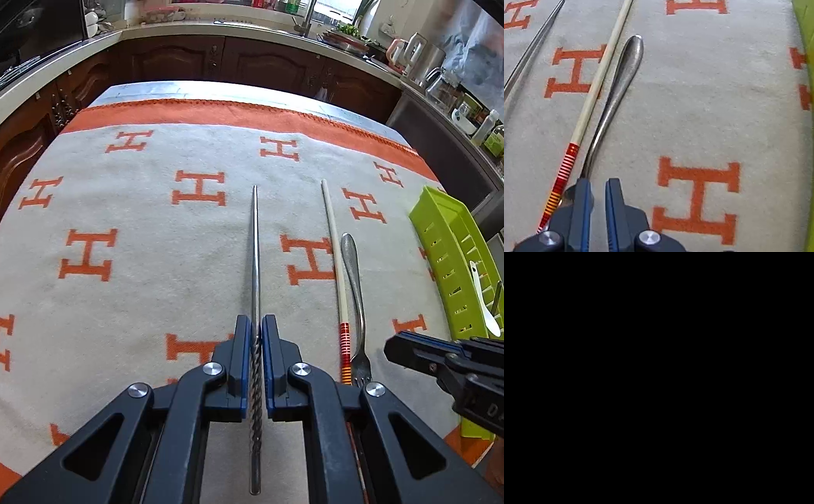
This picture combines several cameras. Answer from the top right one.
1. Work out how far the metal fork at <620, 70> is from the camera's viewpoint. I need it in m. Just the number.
0.172
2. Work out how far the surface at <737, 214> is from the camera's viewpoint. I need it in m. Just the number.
0.132
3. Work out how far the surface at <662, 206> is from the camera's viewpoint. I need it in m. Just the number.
0.139
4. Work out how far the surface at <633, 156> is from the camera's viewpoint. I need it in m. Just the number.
0.151
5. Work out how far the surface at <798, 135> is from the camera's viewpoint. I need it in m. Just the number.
0.140
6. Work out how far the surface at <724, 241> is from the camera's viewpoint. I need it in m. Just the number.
0.128
